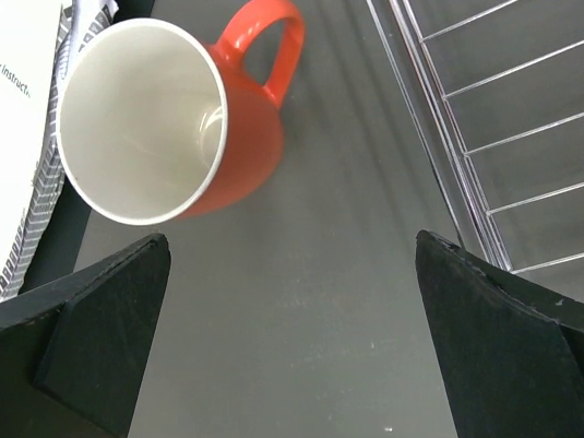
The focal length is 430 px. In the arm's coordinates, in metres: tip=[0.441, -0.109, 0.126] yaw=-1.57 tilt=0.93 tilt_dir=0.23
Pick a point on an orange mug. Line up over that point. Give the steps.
Orange mug: at (169, 132)
Spot straight below the gripper: (346, 226)
Gap right in the picture ≈ -0.096 m
Gap up in the picture ≈ 0.054 m
Picture right, in the arm's axes = (cos(yaw), sin(yaw)) = (cos(-1.57), sin(-1.57)) = (0.001, -1.000)
Picture up, in the arm's axes = (-sin(yaw), cos(yaw)) = (1.000, 0.001)
Move = gap right × picture right + gap up × picture up = -0.096 × (0.001, -1.000) + 0.054 × (1.000, 0.001) = (0.054, 0.096) m
Goal = tip + move = (0.441, -0.109) + (0.054, 0.096) = (0.495, -0.013) m
Length of the move = √(0.054² + 0.096²) = 0.110 m
Lined up before moving (within 0.02 m)? 0.110 ≥ 0.02, so no
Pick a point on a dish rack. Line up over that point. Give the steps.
Dish rack: at (504, 23)
Spot straight below the gripper: (346, 226)
Gap right in the picture ≈ 0.085 m
Gap up in the picture ≈ 0.106 m
Picture right, in the arm's axes = (cos(yaw), sin(yaw)) = (cos(-1.57), sin(-1.57)) = (0.001, -1.000)
Picture up, in the arm's axes = (-sin(yaw), cos(yaw)) = (1.000, 0.001)
Move = gap right × picture right + gap up × picture up = 0.085 × (0.001, -1.000) + 0.106 × (1.000, 0.001) = (0.106, -0.085) m
Goal = tip + move = (0.441, -0.109) + (0.106, -0.085) = (0.547, -0.194) m
Length of the move = √(0.106² + (-0.085)²) = 0.136 m
Lined up before moving (within 0.02 m)? 0.136 ≥ 0.02, so no
